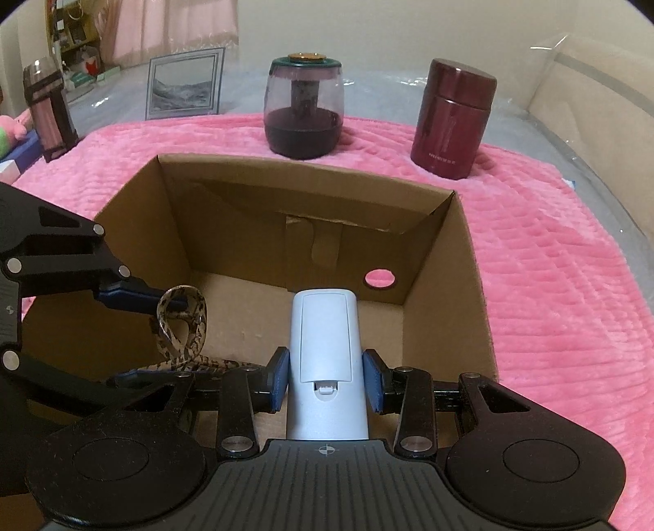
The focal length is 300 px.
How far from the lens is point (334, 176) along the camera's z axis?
7.18 inches

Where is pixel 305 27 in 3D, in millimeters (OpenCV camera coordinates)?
(-72, -942, 843)

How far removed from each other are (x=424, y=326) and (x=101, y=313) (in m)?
0.214

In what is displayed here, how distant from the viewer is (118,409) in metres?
0.060

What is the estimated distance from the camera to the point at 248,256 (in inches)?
9.94

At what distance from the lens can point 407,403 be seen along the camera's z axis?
0.077 metres

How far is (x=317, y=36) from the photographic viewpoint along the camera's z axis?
0.869 metres

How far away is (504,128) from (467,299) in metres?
0.865

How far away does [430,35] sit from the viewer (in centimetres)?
81.0

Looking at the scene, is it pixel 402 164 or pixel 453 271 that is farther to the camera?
pixel 402 164

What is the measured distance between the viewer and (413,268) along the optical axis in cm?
23.6

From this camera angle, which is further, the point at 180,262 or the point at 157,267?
the point at 180,262

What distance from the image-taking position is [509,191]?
0.431m

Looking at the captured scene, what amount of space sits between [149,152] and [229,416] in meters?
0.538

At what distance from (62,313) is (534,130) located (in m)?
1.255

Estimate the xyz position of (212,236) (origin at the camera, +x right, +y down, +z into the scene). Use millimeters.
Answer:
(-93, -38, 240)

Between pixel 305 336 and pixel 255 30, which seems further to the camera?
pixel 255 30
